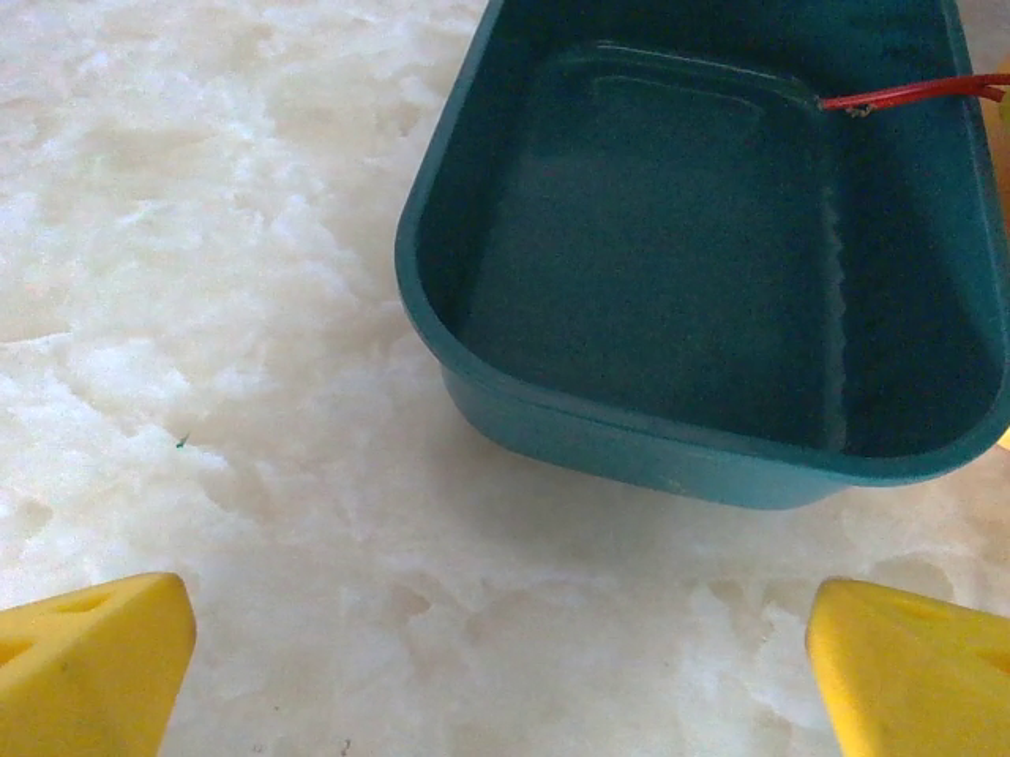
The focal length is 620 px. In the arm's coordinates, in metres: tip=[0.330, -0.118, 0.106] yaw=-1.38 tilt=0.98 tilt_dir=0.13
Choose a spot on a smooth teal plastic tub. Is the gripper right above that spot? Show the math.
Smooth teal plastic tub: pixel (692, 283)
Going straight down, the gripper lands at: (471, 668)
Gap right in the picture ~ 0.082 m
Gap up in the picture ~ 0.136 m
Picture right, in the arm's axes = (cos(yaw), sin(yaw)) = (cos(-1.38), sin(-1.38)) = (0.190, -0.982)
Picture up, in the arm's axes = (-sin(yaw), cos(yaw)) = (0.982, 0.190)
Move = gap right * picture right + gap up * picture up = 0.082 * (0.190, -0.982) + 0.136 * (0.982, 0.190) = (0.149, -0.055) m
Goal = tip + move = (0.330, -0.118) + (0.149, -0.055) = (0.479, -0.173) m
Distance to move = sqrt(0.149**2 + (-0.055)**2) = 0.159 m
Lined up (within 0.02 m)? 0.159 >= 0.02, so no
